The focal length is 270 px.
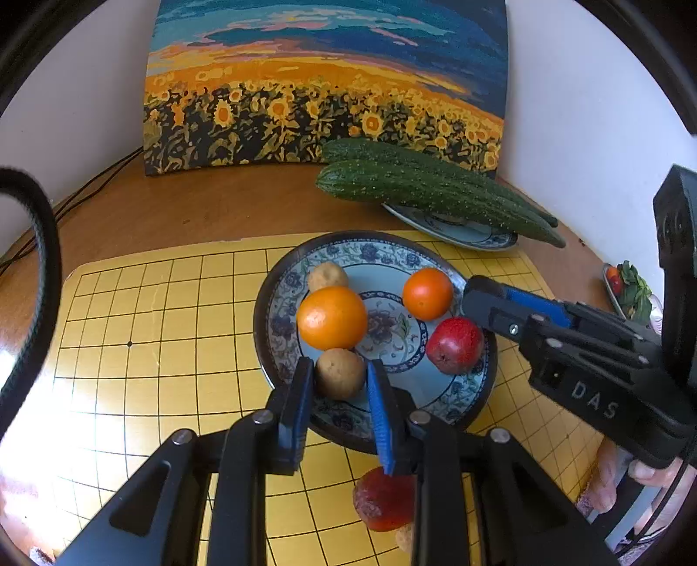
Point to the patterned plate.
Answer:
(279, 331)

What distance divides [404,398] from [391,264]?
0.118m

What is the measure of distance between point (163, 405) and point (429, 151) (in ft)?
1.255

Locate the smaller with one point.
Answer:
(428, 293)

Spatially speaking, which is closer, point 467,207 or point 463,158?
point 467,207

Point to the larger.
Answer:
(332, 318)

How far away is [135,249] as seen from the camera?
0.175 metres

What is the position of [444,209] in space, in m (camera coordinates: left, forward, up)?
(-0.089, 0.205, 0.073)

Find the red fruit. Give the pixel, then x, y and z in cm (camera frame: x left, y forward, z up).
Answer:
(455,345), at (-6.1, 12.8, -2.6)

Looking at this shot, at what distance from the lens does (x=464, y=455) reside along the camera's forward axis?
0.212 ft

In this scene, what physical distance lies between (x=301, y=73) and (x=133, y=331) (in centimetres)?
29.9

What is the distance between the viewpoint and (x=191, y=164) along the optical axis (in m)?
0.249

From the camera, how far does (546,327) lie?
8.6 cm

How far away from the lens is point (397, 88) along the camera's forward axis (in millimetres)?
249

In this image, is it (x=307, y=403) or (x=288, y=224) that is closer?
(x=307, y=403)

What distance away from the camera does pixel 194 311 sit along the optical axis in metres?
0.149

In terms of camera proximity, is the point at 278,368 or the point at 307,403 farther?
the point at 278,368

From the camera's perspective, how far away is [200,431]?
109mm

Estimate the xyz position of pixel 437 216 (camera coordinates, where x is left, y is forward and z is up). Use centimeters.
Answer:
(-9.9, 24.8, 8.1)

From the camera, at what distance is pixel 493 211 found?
0.665 feet

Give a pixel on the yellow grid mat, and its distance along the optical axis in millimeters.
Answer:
(153,348), 129 millimeters

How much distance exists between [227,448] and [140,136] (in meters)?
0.412

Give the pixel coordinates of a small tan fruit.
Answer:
(341, 373)
